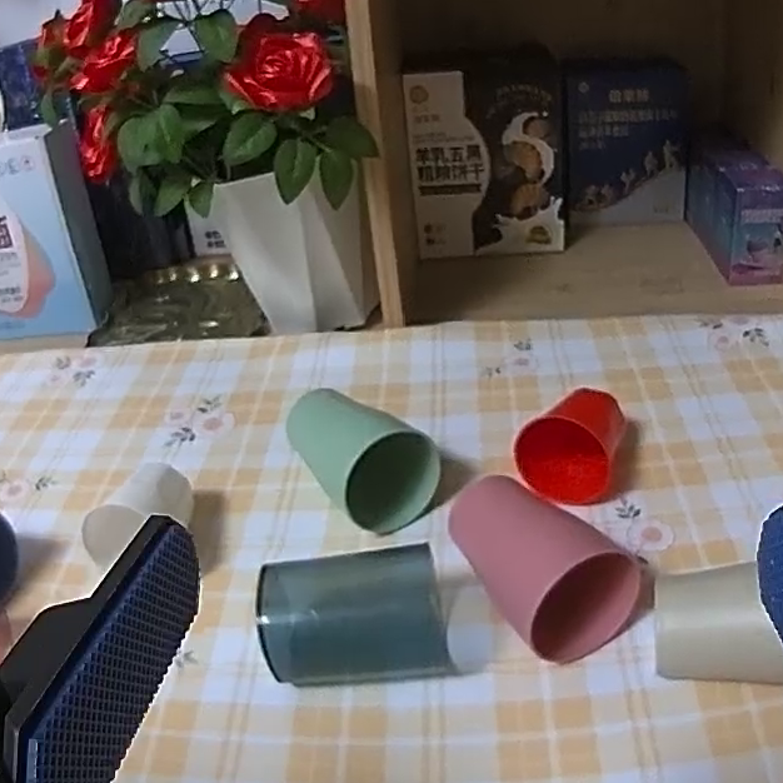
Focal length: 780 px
> Length of the straight line joining the blue box near (626, 110) and the flower pot near (299, 257)?
A) 441 mm
B) 238 mm
A
> Looking at the pink cup near (592, 589), how wide is it?
A) 37 mm
B) 63 mm
C) 22 mm
B
> checking depth order, the blue box near (626, 110) or the red cup near (563, 454) nearer the camera?
A) the blue box
B) the red cup
B
